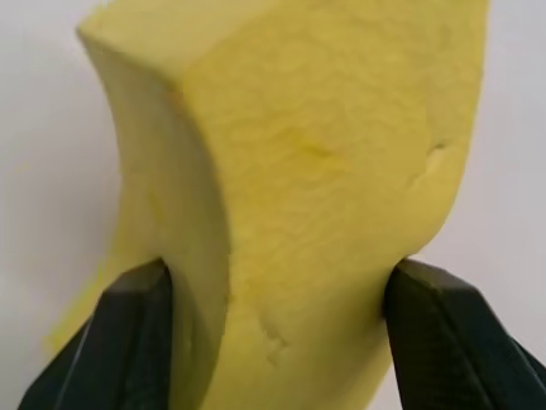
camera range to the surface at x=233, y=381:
7.7 cm
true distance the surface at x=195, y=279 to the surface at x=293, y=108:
3.0 cm
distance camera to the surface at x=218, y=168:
6.2 cm
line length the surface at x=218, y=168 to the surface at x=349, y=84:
2.2 cm
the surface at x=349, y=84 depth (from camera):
6.9 cm
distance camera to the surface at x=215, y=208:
6.6 cm
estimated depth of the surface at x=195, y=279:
7.5 cm
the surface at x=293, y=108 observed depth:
6.5 cm
